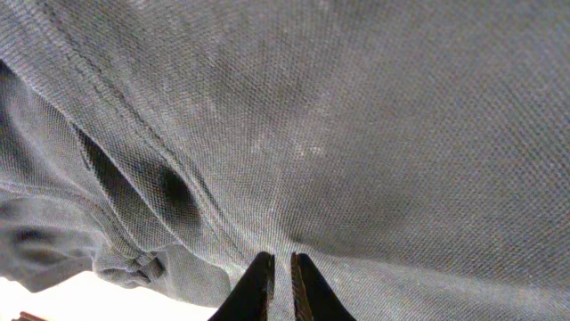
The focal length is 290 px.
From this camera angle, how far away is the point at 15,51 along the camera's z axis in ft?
0.364

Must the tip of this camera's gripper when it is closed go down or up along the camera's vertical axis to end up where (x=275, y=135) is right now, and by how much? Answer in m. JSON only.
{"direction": "up", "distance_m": 0.043}

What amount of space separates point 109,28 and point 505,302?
0.600ft

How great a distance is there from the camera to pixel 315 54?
0.290 feet

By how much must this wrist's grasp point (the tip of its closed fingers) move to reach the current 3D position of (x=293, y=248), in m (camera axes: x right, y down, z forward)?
(0.005, 0.005, 0.035)

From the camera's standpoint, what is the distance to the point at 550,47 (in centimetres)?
7.0

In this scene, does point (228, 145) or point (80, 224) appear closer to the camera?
point (228, 145)

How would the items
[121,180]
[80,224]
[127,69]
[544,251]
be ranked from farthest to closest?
[80,224] → [121,180] → [127,69] → [544,251]

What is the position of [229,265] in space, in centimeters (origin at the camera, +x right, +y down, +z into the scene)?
(-2.8, 5.5, 15.1)

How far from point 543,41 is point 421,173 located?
4.5 cm

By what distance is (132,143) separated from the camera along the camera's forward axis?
0.126 meters

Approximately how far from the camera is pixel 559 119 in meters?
0.075

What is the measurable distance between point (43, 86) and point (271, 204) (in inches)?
4.11

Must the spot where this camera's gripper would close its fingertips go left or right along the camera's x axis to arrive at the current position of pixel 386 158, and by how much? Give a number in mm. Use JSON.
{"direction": "right", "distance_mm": 35}

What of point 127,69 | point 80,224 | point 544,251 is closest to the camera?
point 544,251

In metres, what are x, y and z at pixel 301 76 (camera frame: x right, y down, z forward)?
(0.006, -0.027, 0.093)

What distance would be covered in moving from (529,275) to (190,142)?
0.133 m

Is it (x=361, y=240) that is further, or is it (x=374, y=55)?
(x=361, y=240)

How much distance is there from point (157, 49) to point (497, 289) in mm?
154

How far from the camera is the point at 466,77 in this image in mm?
80

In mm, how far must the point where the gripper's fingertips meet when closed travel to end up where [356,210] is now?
35

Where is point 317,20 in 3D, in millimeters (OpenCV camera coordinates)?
(10, -40, 83)

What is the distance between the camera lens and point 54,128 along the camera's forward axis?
13.8cm

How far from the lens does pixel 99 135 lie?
12.3cm

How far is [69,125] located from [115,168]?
1.04 inches

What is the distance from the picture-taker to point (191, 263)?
17.7cm

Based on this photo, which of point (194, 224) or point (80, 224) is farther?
point (80, 224)
